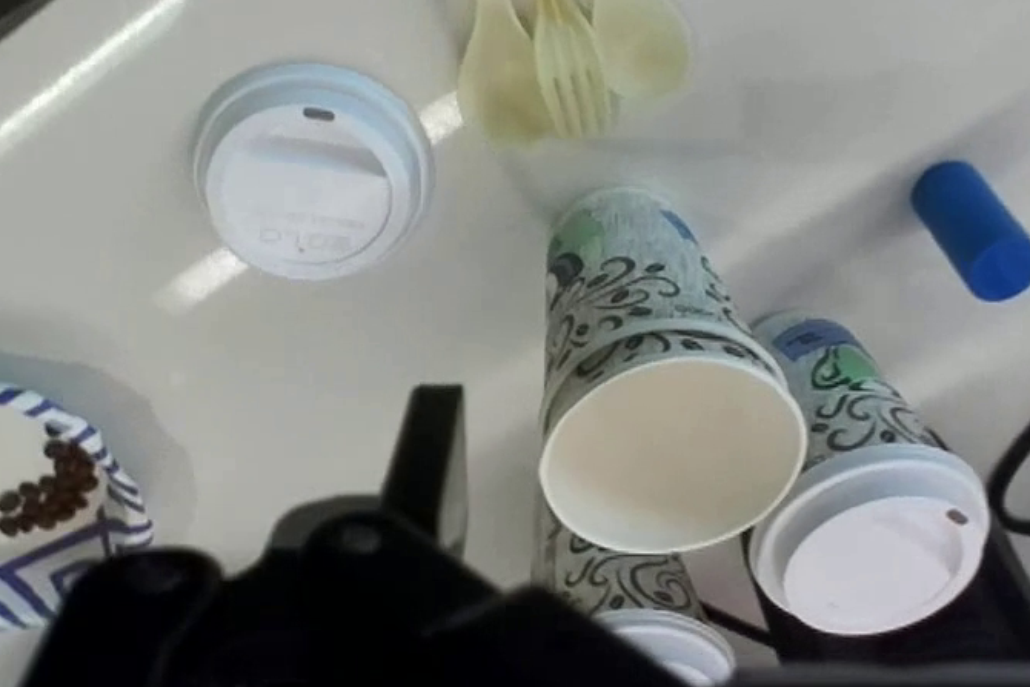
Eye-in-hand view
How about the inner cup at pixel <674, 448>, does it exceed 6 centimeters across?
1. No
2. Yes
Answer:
2. Yes
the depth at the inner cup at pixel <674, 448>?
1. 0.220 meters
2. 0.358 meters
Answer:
2. 0.358 meters
